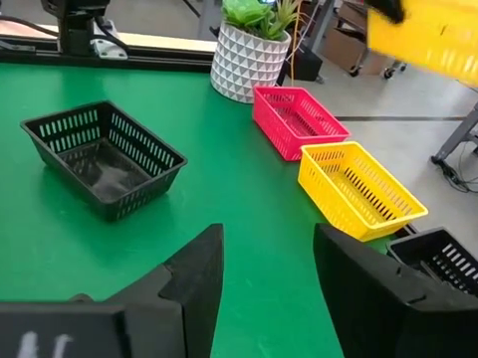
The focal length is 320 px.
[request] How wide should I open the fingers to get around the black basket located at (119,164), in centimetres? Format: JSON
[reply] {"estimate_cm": 15.0}
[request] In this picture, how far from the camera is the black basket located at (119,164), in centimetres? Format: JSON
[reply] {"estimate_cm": 40.4}
